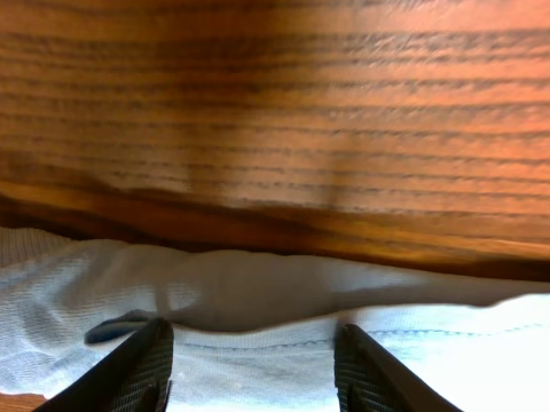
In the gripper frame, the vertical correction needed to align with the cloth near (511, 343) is 0.5 inches down.
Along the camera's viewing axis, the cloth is 4.4 inches out.
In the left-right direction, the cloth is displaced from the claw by 3.0 inches right.
